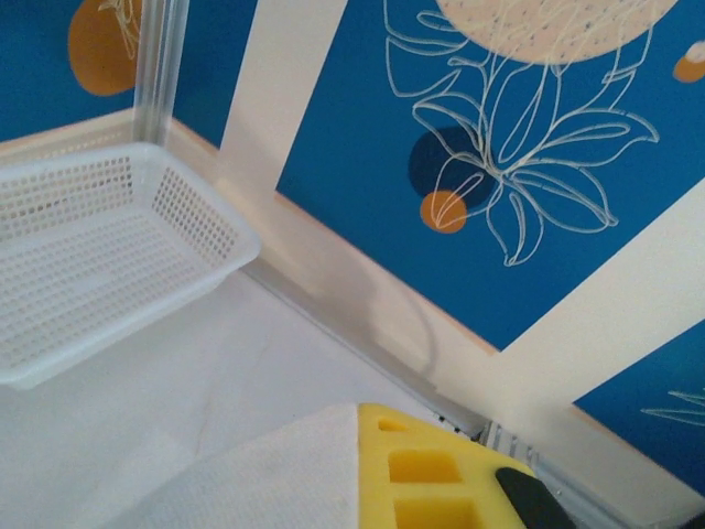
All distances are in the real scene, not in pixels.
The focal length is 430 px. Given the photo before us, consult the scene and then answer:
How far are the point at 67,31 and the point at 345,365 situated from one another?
1.814ft

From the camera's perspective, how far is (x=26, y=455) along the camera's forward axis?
16.73 inches

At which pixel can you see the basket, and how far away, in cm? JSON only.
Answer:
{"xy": [88, 265], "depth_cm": 58.2}

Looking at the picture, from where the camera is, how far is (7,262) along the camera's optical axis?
0.535 meters

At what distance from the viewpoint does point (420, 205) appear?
571 millimetres

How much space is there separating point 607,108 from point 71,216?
0.682m

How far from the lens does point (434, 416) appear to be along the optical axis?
671 millimetres

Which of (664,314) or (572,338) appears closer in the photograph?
(664,314)

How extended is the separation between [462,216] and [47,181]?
21.00 inches

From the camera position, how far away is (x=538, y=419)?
655 millimetres

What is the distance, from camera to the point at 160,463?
1.534 feet

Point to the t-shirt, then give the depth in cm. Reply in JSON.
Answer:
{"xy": [264, 485], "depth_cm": 6.2}

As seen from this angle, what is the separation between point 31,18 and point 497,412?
791 mm

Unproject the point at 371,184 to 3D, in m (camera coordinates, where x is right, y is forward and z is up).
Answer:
(0.025, 0.587, 0.107)

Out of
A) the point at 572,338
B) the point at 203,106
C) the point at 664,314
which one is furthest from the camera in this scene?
the point at 203,106

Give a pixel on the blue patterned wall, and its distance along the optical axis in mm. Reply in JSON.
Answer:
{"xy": [362, 110], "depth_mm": 543}

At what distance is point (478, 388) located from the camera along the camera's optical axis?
0.678 meters

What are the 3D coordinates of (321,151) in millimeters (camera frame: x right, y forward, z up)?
(-44, 597, 155)

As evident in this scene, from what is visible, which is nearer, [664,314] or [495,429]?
[664,314]

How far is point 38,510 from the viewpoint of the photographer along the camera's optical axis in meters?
0.402
